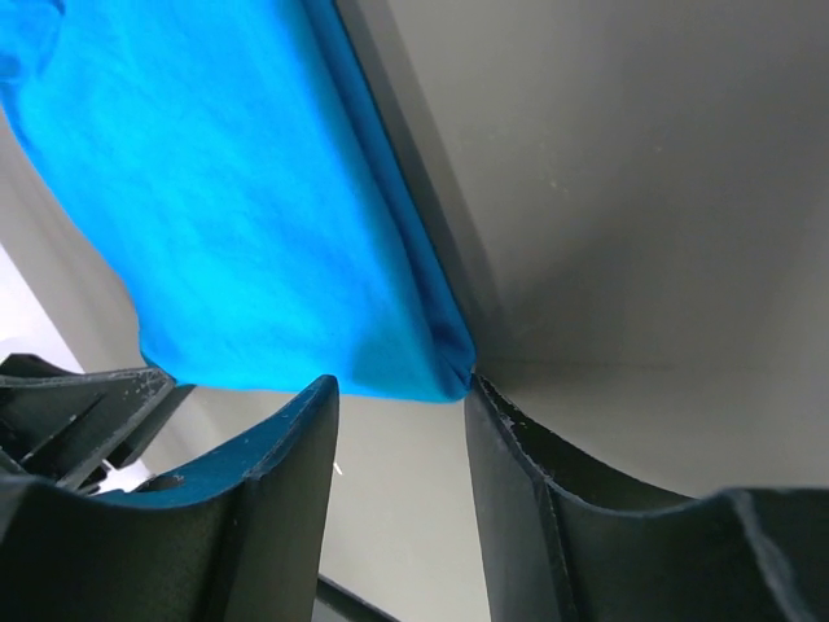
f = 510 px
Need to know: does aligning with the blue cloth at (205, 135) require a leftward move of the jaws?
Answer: Yes.
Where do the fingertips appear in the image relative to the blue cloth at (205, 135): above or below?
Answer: Below.
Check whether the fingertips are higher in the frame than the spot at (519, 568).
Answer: Yes.
